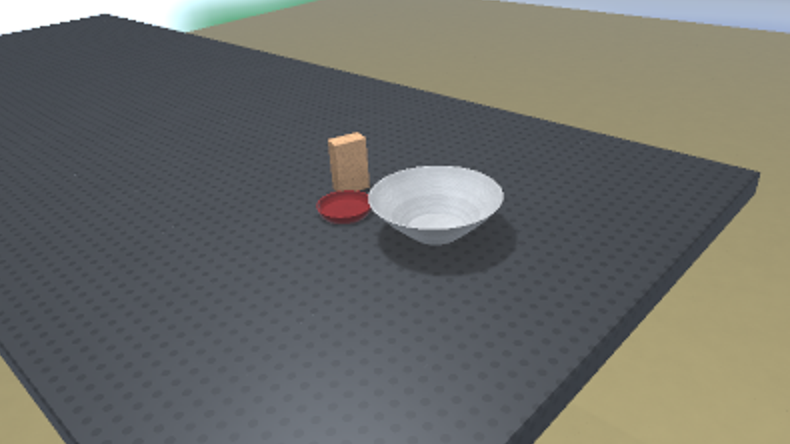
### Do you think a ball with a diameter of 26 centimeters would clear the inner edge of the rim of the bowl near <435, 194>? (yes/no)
no

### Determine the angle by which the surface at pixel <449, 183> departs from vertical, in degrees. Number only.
42

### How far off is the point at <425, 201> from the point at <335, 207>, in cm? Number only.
10

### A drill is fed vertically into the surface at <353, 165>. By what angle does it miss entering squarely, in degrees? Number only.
90

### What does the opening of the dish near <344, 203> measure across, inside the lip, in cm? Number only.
6

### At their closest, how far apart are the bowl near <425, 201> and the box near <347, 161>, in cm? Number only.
6

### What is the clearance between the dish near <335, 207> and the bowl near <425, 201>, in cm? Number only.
3

